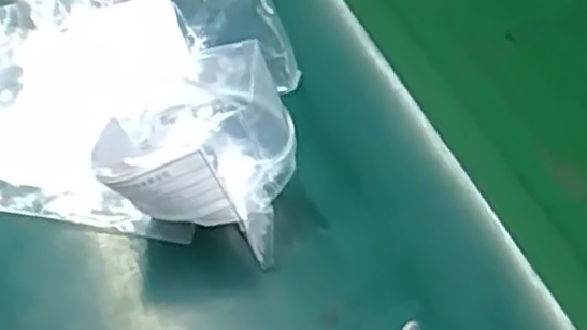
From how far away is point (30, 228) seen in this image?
316 mm

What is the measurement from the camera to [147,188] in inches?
10.68

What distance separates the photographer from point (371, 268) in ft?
0.989

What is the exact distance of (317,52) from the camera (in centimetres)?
35.8

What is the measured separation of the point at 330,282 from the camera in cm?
30.0

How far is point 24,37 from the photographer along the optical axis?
0.372 meters

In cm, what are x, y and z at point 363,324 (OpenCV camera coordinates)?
(2.6, 5.9, 28.8)

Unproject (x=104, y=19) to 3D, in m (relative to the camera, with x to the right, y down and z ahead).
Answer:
(-0.089, -0.068, 0.383)

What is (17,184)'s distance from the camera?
12.96 inches

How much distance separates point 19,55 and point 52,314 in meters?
0.131

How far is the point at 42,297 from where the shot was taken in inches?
11.77

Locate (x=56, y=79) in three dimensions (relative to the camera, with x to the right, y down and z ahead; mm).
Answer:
(-106, -38, 359)

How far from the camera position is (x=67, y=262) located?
12.10 inches
